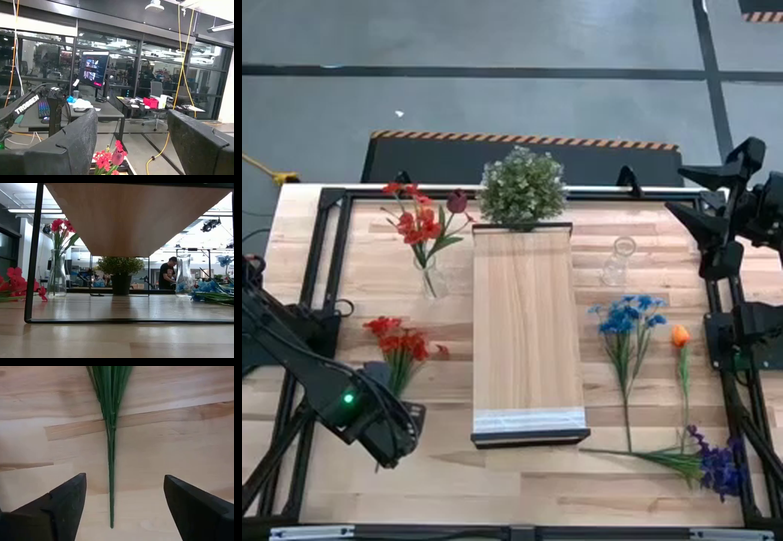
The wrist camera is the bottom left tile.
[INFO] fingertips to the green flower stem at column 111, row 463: 70 millimetres.
